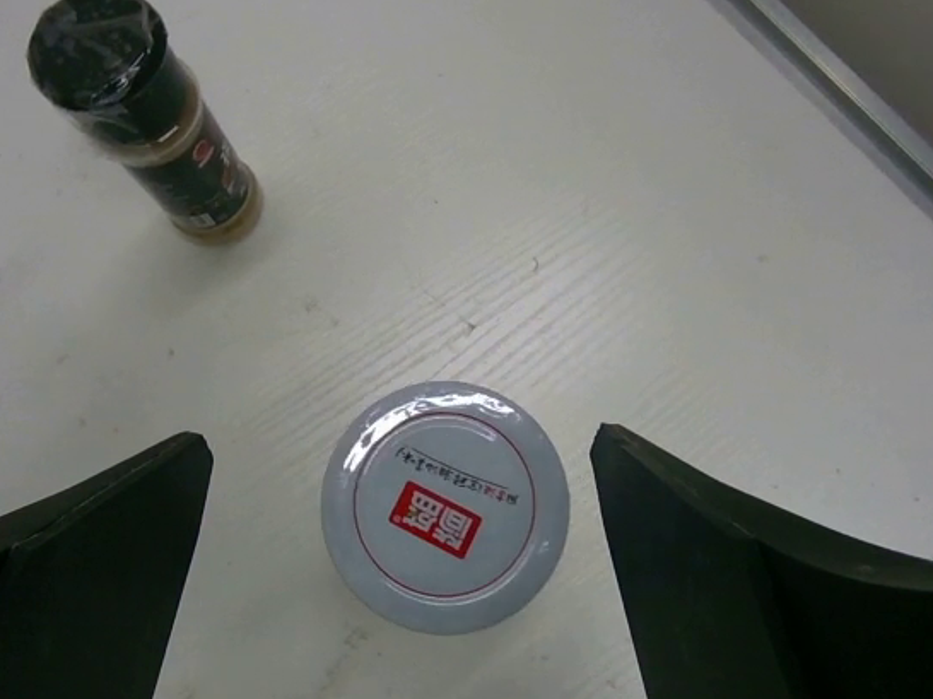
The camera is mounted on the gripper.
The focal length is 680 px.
[INFO] the grey-lidded bottle @ (445, 508) separation from fingertips: 1 in
[INFO] the dark-lidded bottle @ (147, 113) separation from fingertips: 5 in
